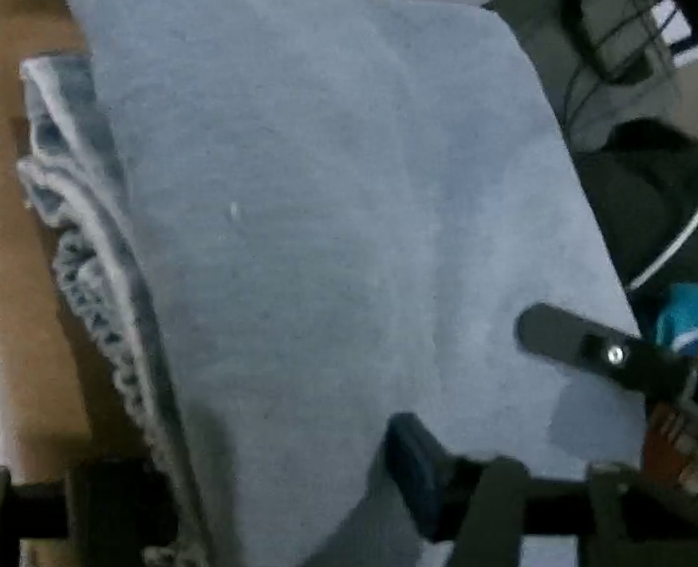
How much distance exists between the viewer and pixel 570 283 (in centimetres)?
23.9

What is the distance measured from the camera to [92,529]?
2.87 inches

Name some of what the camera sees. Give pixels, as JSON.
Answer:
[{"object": "frayed hem", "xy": [93, 288]}, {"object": "light blue denim garment", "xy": [301, 207]}]

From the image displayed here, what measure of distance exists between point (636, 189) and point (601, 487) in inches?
17.85

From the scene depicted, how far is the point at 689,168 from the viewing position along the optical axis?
1.510 feet

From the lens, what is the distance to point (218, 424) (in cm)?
11.9

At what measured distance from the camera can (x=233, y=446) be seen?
0.12m

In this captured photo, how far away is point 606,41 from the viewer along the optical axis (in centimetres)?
56.8

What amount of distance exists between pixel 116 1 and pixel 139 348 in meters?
0.09

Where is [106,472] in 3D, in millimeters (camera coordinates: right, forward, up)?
(-41, 91, -33)

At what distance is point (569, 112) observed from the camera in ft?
1.97

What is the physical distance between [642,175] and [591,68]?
0.18 metres

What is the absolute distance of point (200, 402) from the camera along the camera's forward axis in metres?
0.12

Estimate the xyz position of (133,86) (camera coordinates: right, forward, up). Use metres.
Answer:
(-0.050, 0.126, 0.047)

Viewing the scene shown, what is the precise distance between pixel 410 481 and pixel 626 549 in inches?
2.21
